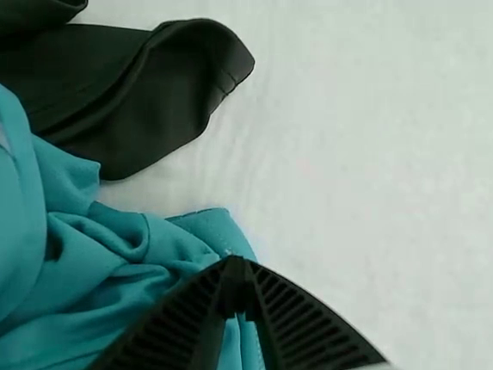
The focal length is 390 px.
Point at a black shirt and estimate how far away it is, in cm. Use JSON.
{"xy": [122, 86], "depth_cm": 15.2}
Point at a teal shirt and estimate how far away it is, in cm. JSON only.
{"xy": [79, 275], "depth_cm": 12.6}
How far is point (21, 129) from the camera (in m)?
0.13
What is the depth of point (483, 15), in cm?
18.6
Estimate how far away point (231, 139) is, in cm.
17.5
